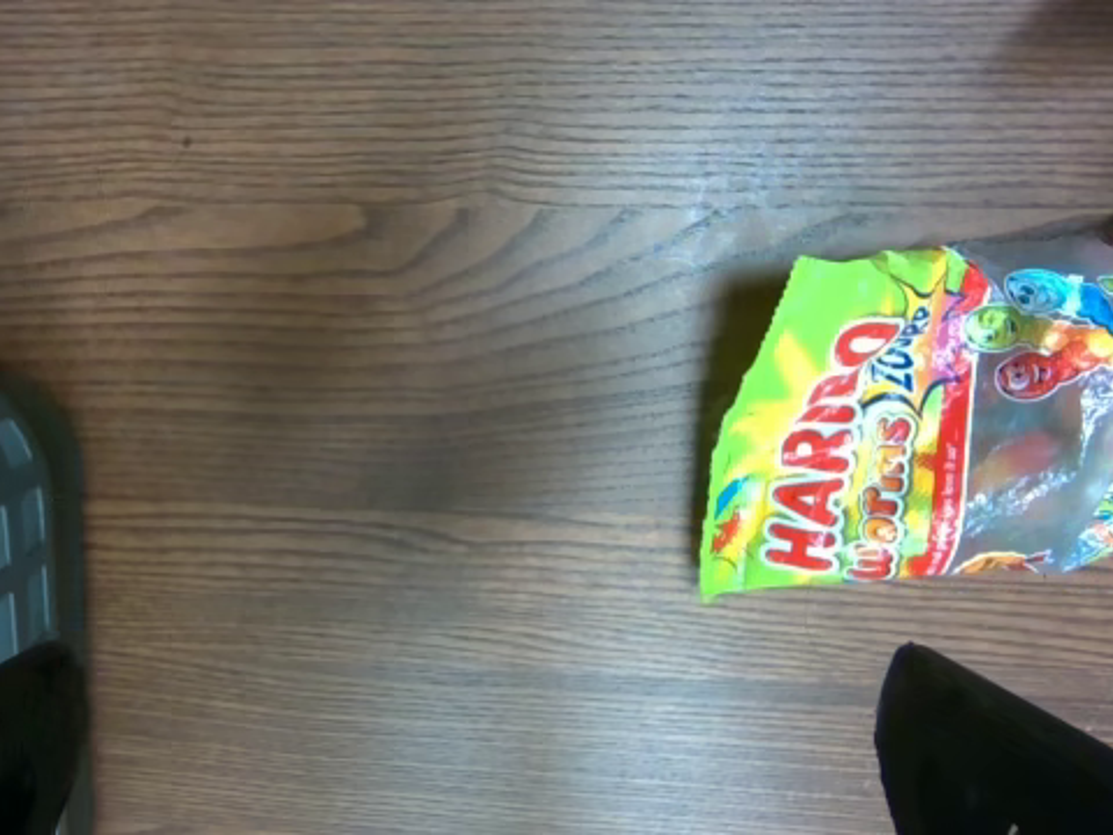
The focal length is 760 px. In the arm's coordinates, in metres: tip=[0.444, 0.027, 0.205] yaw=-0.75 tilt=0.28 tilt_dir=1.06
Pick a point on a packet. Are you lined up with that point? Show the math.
Packet: at (935, 425)
Spot straight below the gripper: (505, 409)
Error right in the picture ≈ 0.154 m
Error up in the picture ≈ 0.002 m
Picture right, in the arm's axes = (cos(yaw), sin(yaw)) = (cos(-0.75), sin(-0.75)) = (0.732, -0.682)
Picture up, in the arm's axes = (-sin(yaw), cos(yaw)) = (0.682, 0.732)
Move = error right × picture right + error up × picture up = 0.154 × (0.732, -0.682) + 0.002 × (0.682, 0.732) = (0.114, -0.104) m
Target = tip + move = (0.444, 0.027) + (0.114, -0.104) = (0.558, -0.077) m
Distance to move = √(0.114² + (-0.104)²) = 0.154 m
Lined up (within 0.02 m)? 0.154 ≥ 0.02, so no
